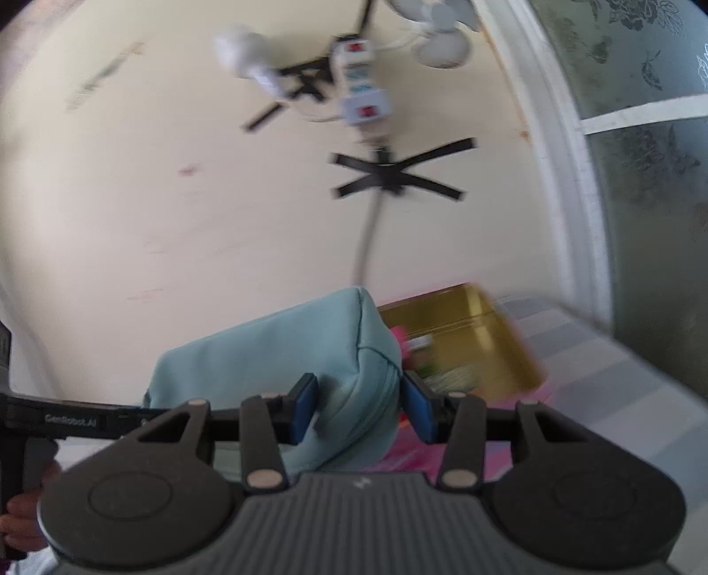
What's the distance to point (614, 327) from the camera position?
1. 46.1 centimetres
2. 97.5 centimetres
1
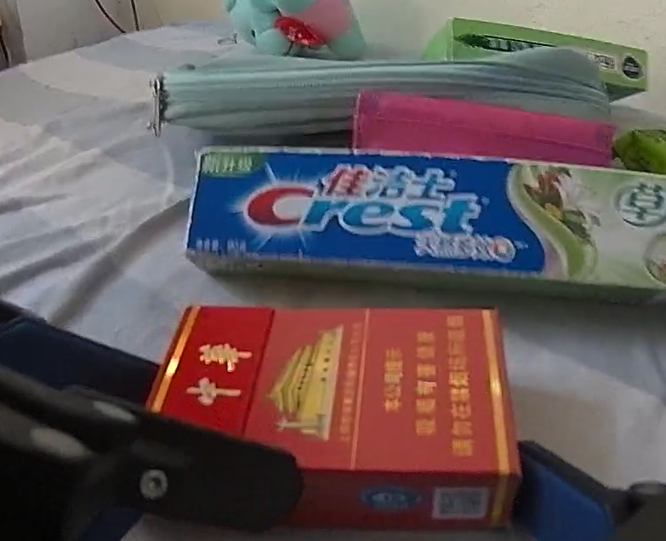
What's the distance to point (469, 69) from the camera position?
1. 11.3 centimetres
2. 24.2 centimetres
2
